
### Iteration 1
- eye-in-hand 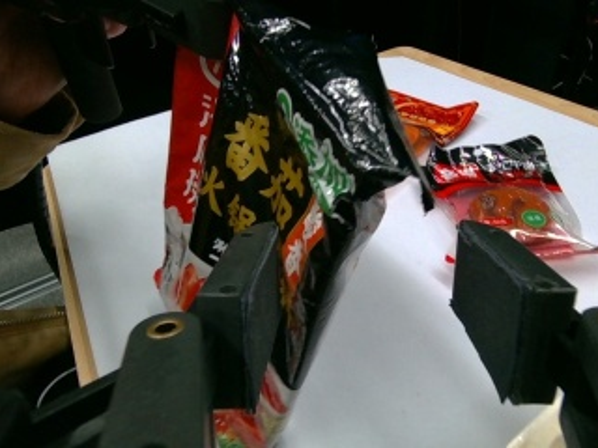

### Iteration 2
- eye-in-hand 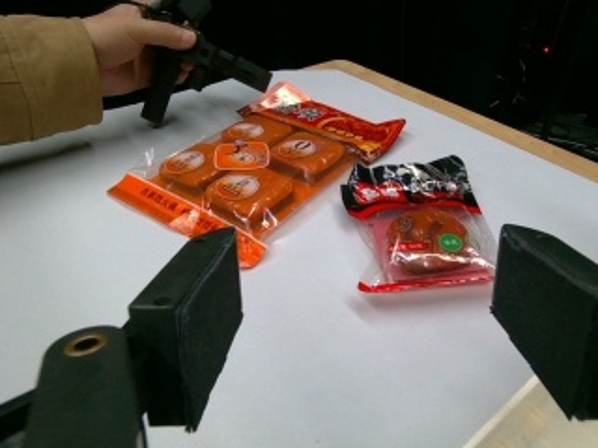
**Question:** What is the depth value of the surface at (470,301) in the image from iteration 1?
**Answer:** approximately 8.9 centimeters

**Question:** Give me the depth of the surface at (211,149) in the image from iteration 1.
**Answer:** approximately 15.8 centimeters

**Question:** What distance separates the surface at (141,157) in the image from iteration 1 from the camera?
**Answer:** approximately 47.1 centimeters

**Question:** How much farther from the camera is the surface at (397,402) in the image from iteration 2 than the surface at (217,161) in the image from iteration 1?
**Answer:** 6.1 centimeters

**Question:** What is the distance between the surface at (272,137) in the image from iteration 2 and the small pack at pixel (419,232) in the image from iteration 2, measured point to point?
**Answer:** approximately 19.4 centimeters

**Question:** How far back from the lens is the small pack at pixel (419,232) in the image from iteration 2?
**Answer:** approximately 29.2 centimeters

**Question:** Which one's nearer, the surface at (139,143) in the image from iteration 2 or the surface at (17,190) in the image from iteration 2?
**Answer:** the surface at (17,190) in the image from iteration 2

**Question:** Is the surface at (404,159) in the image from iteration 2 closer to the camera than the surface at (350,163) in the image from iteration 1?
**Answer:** no

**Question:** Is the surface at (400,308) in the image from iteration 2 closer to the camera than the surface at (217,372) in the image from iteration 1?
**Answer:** no

